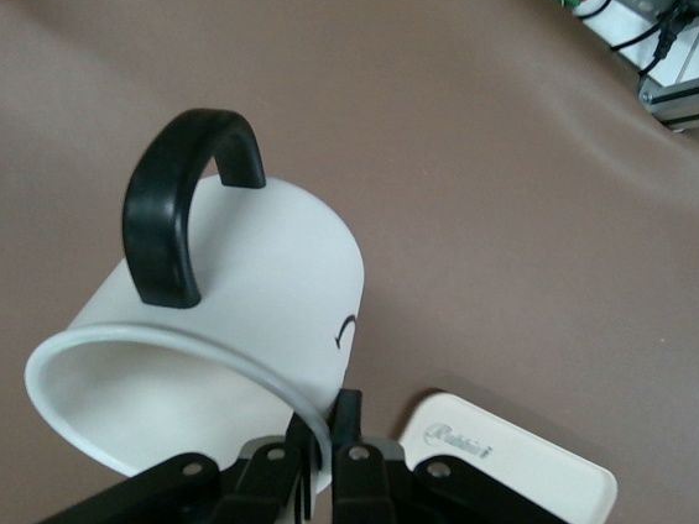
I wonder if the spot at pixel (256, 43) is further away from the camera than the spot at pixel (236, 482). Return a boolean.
True
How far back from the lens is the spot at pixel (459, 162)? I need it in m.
0.505
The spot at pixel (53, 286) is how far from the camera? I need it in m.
0.418
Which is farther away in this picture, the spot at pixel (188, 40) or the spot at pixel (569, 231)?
spot at pixel (569, 231)
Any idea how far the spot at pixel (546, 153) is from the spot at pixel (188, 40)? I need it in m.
0.388
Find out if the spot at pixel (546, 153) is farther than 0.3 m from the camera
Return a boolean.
True
